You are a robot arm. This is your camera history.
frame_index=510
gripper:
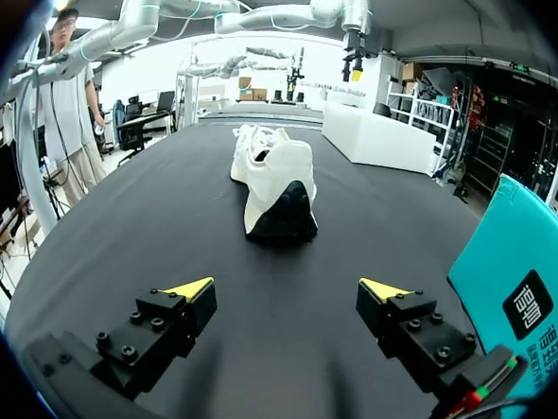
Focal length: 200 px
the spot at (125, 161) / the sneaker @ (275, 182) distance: 135.5 inches
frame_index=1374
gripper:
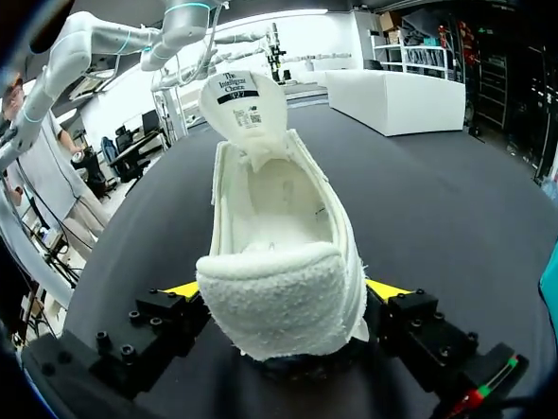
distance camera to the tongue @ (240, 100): 5.6 inches
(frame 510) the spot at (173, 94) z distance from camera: 71.6 inches
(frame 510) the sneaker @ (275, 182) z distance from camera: 7.9 inches
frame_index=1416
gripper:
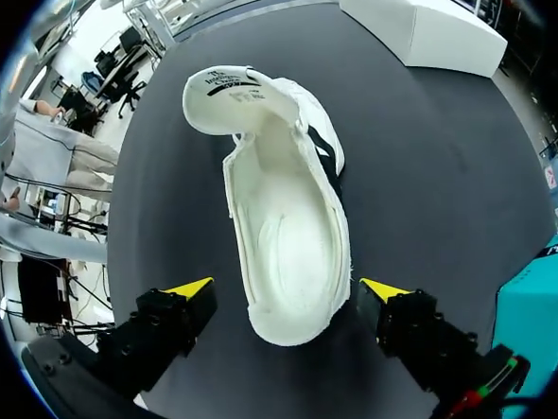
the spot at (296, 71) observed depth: 11.3 inches
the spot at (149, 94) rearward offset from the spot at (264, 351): 9.3 inches
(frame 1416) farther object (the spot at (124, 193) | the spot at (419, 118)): the spot at (124, 193)
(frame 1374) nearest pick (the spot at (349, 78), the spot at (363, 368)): the spot at (363, 368)
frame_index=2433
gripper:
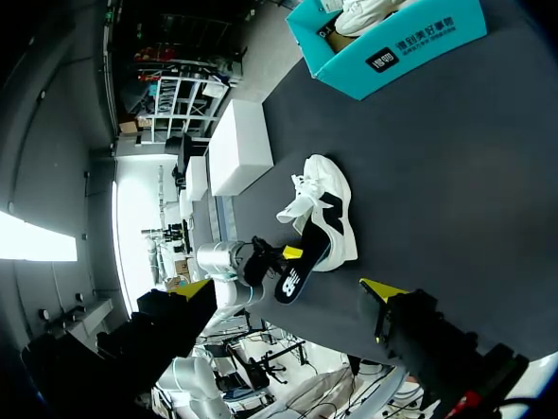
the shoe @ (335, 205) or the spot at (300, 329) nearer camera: the shoe @ (335, 205)
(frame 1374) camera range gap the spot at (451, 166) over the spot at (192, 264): 1.3 inches
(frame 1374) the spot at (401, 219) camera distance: 7.4 inches
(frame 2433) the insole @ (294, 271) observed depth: 15.7 inches
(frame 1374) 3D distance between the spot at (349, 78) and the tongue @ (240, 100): 17.1 inches
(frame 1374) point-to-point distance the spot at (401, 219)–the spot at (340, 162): 6.1 inches
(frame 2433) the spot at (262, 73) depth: 88.1 inches
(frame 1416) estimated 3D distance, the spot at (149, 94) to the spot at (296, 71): 17.9 inches
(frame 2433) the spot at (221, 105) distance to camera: 143.1 inches
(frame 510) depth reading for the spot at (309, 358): 4.9 inches
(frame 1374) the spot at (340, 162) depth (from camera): 12.3 inches
